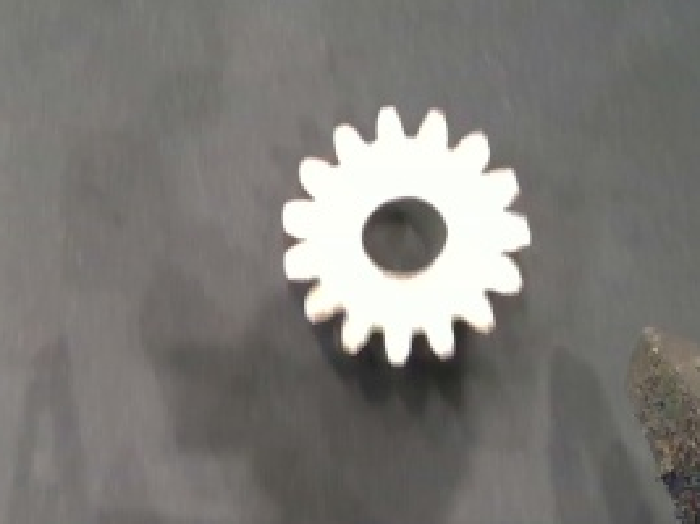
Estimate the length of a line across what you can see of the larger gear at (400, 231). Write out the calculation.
True span ≈ 4.1 cm
Edge pixels: (332, 163), (493, 324)
Apparent span = √((493 − 332)² + (324 − 163)²) = 228 px
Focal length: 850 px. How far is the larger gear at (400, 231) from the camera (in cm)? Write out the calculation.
Depth = focal length × true span / apparent span = 850 × 4.1 / 228 = 15.3 cm
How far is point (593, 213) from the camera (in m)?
0.169
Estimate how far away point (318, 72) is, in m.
0.170
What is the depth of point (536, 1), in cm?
16.7
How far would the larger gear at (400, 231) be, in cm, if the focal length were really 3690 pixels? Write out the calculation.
Depth = focal length × true span / apparent span = 3690 × 4.1 / 228 = 66.4 cm
